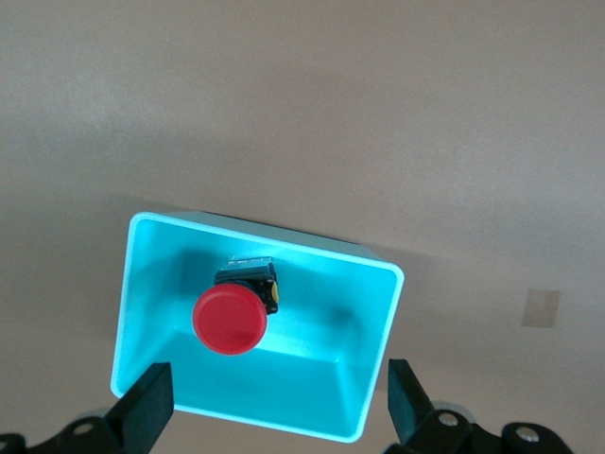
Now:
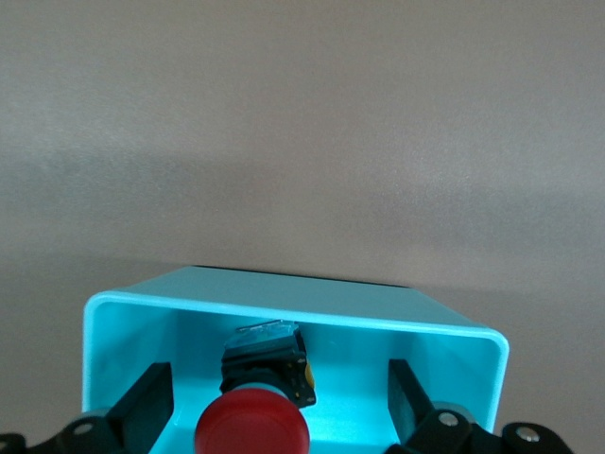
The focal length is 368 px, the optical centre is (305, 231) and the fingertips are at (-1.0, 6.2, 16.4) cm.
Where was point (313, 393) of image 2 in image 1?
[276, 305]
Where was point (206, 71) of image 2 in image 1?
[224, 66]
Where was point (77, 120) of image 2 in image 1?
[125, 94]
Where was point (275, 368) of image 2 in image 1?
[251, 283]
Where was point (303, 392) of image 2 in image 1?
[269, 304]
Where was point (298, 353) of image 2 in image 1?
[268, 275]
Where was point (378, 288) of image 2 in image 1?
[334, 240]
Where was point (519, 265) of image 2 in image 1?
[443, 237]
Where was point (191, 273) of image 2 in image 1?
[199, 214]
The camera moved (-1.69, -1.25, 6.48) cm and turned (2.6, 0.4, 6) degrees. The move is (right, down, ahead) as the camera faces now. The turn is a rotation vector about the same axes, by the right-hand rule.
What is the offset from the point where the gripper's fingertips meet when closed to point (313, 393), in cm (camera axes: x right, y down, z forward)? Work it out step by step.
In image 1: (276, 305)
Lens distortion: small
Corrected for the turn = (276, 305) rotated by (-2.6, -0.4, -6) degrees = (282, 325)
Shift in y = 325 - 393 = -68 px
Pixels from centre = 325 - 231 = 94 px
Depth = (focal length * move down - pixels from centre * move ahead) / shift = (368 * (-1.25) - 94 * 6.48) / (-68) = (-460 - 609.12) / (-68) = -1069.12 / (-68) = 15.7 cm
Right of the camera = (x - centre x) * depth / focal length = (313 - 305) * 15.7 / 368 = 0.3 cm
Down from the camera = (y - centre y) * depth / focal length = (393 - 231) * 15.7 / 368 = 6.9 cm
From the fingertips = (right, down, depth) - fingertips = (0.3, 6.9, 15.7) - (-1.0, 6.2, 16.4) = (1.3, 0.7, -0.7) cm
If I closed now, would that point be between the fingertips? yes
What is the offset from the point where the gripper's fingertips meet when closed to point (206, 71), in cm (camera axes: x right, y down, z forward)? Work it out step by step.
In image 1: (224, 66)
Lens distortion: small
Corrected for the turn = (224, 66) rotated by (-2.6, -0.4, -6) degrees = (207, 95)
Shift in y = 95 - 71 = 24 px
Pixels from centre = 95 - 231 = -136 px
Depth = (focal length * move down - pixels from centre * move ahead) / shift = (368 * (-1.25) - (-136) * 6.48) / 24 = (-460 - (-881.28)) / 24 = 421.28 / 24 = 17.6 cm
Right of the camera = (x - centre x) * depth / focal length = (206 - 305) * 17.6 / 368 = -4.7 cm
Down from the camera = (y - centre y) * depth / focal length = (71 - 231) * 17.6 / 368 = -7.7 cm
From the fingertips = (right, down, depth) - fingertips = (-4.7, -7.7, 17.6) - (-1.0, 6.2, 16.4) = (-3.7, -13.9, 1.2) cm
If I closed now, would that point be between the fingertips? no
